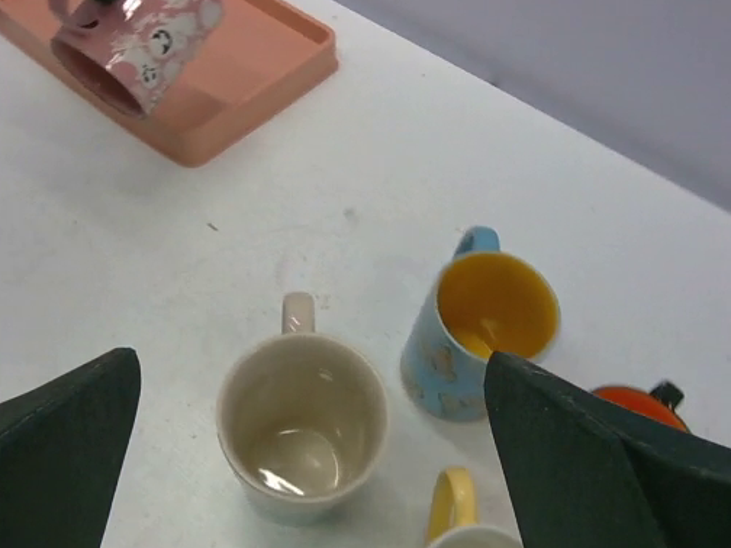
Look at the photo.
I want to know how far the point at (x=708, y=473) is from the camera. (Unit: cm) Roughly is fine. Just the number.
7

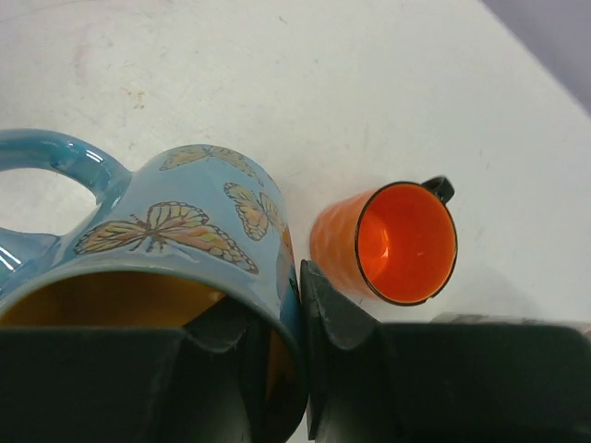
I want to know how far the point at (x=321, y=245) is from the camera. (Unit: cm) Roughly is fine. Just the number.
30

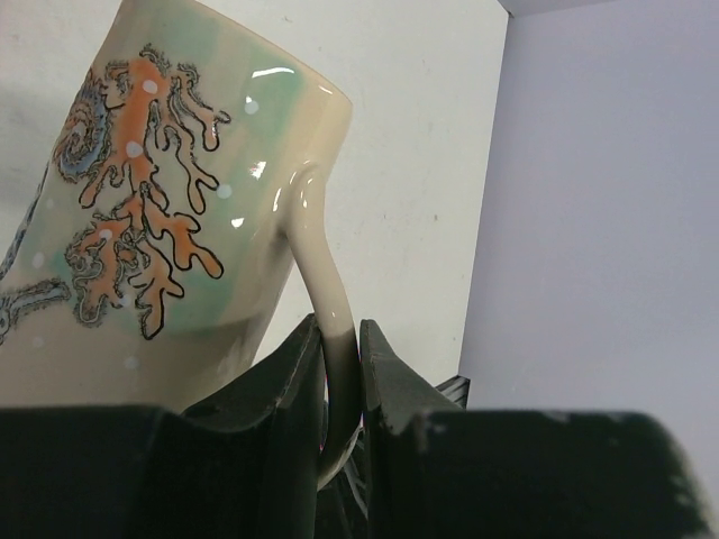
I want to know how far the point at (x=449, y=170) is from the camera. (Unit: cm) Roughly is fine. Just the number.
73

